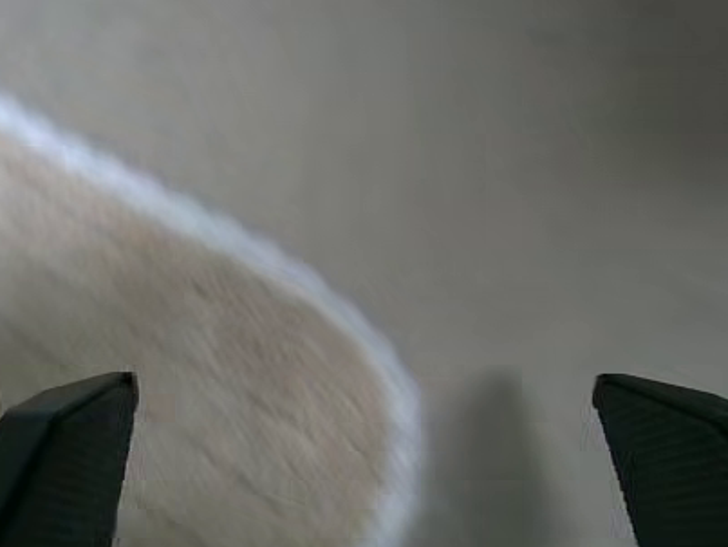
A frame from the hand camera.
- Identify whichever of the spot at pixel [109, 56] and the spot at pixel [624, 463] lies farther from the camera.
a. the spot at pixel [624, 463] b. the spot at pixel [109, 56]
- b
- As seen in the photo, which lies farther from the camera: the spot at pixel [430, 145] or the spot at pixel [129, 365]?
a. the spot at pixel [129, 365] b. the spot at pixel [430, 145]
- b
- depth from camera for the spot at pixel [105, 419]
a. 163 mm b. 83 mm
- b
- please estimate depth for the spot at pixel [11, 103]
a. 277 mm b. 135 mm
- b
